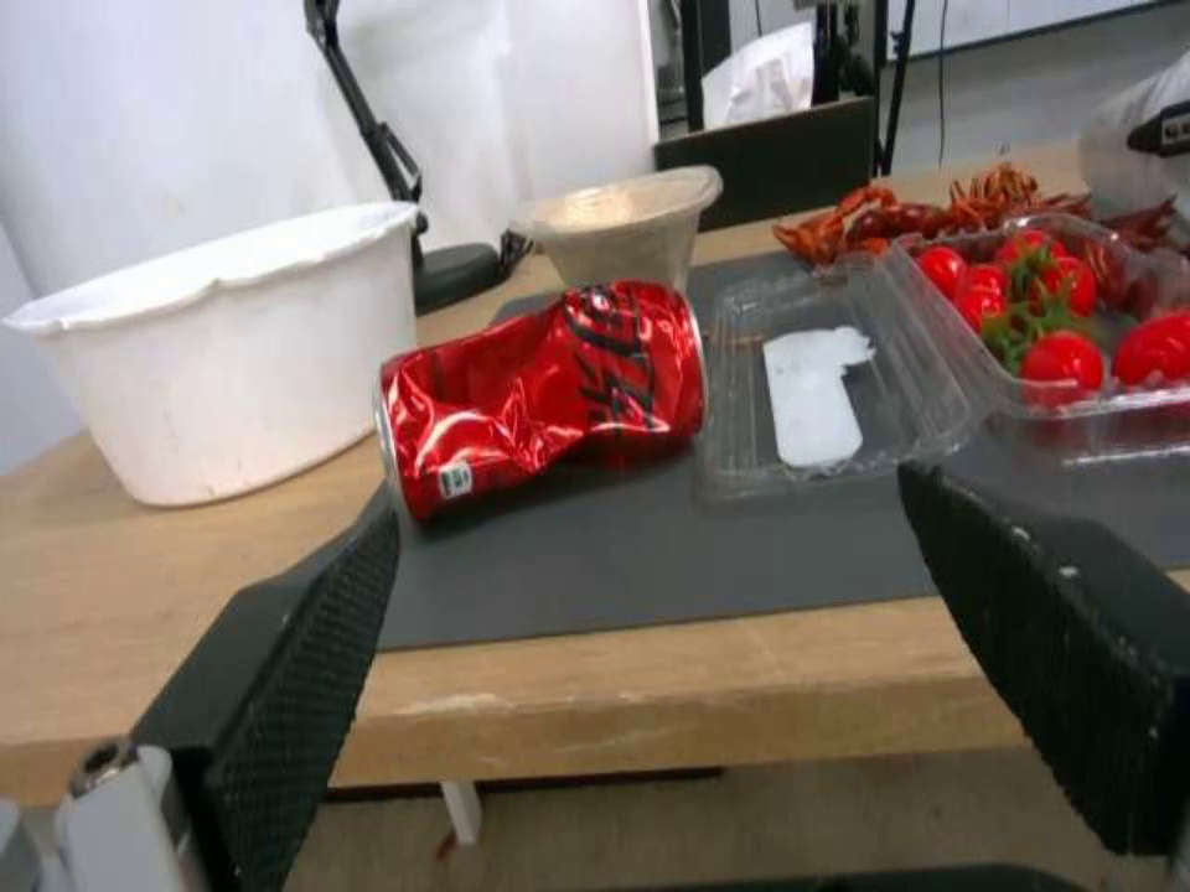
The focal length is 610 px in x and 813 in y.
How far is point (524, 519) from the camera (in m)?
0.259
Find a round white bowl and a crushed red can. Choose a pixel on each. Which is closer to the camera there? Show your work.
Round white bowl: at (217, 363), depth ~ 30.5 cm
Crushed red can: at (593, 379), depth ~ 26.0 cm
Compare the depths: 26.0 < 30.5
Answer: crushed red can
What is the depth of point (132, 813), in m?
0.061
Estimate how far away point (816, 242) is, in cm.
45.7
